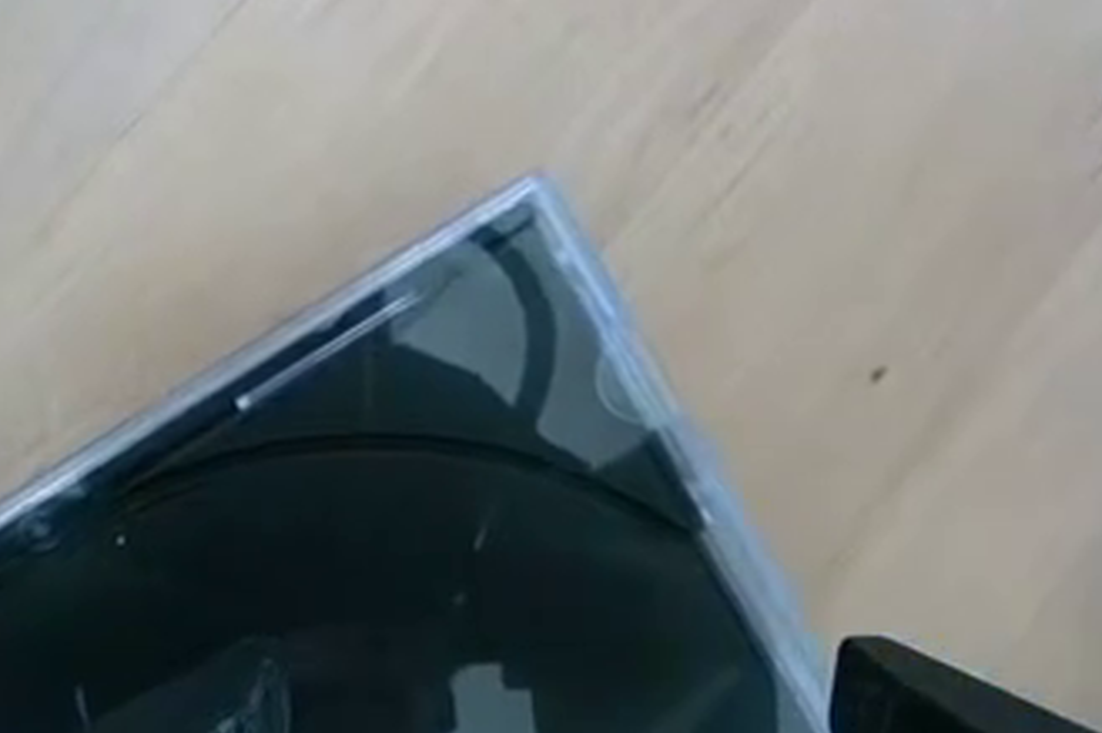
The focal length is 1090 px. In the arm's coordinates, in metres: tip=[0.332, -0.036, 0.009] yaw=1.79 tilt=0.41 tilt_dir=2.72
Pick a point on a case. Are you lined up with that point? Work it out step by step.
Case: pixel (360, 590)
Spot straight below the gripper: (492, 663)
Gap right in the picture ≈ -0.015 m
Gap up in the picture ≈ 0.010 m
Picture right, in the arm's axes = (cos(yaw), sin(yaw)) = (cos(1.79), sin(1.79)) = (-0.217, 0.976)
Picture up, in the arm's axes = (-sin(yaw), cos(yaw)) = (-0.976, -0.217)
Move = gap right × picture right + gap up × picture up = -0.015 × (-0.217, 0.976) + 0.010 × (-0.976, -0.217) = (-0.007, -0.017) m
New position = tip + move = (0.332, -0.036) + (-0.007, -0.017) = (0.325, -0.053) m
Distance to move = √((-0.007)² + (-0.017)²) = 0.018 m
Lined up (within 0.02 m)? 0.018 < 0.02, so yes
